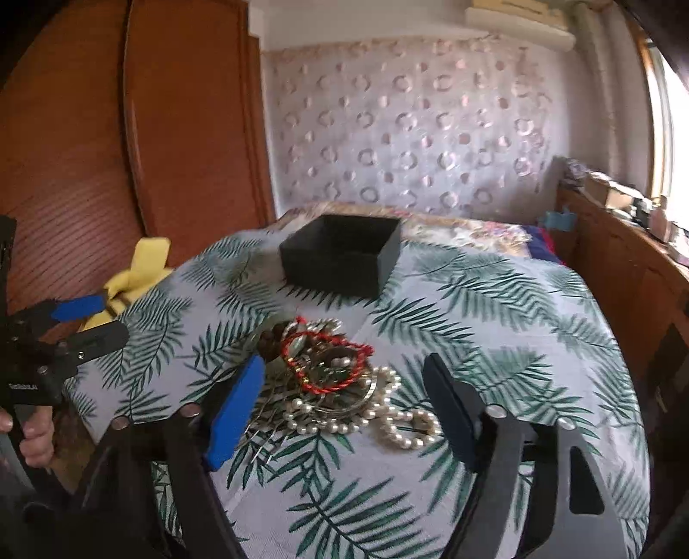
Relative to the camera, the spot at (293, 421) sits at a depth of 175 mm.
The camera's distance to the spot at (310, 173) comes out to 2169 mm.
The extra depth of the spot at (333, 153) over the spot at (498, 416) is 1949 mm.
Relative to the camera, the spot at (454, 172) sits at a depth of 1797 mm.
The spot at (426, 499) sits 123 mm from the camera.
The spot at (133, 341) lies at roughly 265 mm from the camera.
